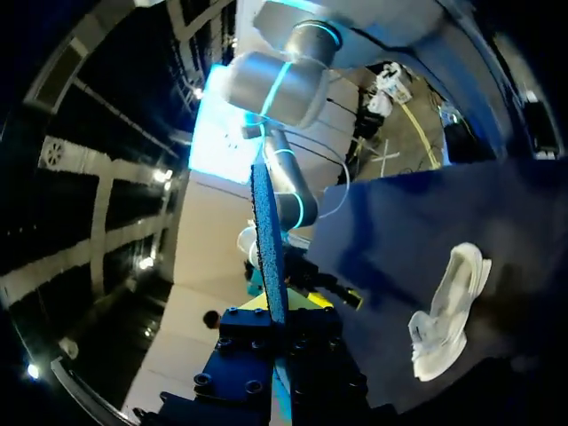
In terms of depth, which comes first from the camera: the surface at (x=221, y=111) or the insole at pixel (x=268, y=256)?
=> the insole at pixel (x=268, y=256)
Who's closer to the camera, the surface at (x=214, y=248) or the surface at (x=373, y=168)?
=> the surface at (x=373, y=168)
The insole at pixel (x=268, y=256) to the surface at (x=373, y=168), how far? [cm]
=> around 211 centimetres
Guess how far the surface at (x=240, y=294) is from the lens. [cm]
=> around 262 centimetres
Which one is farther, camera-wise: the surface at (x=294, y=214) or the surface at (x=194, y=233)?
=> the surface at (x=194, y=233)
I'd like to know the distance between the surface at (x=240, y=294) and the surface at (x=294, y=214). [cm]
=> around 253 centimetres
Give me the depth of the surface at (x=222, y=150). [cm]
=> around 160 centimetres
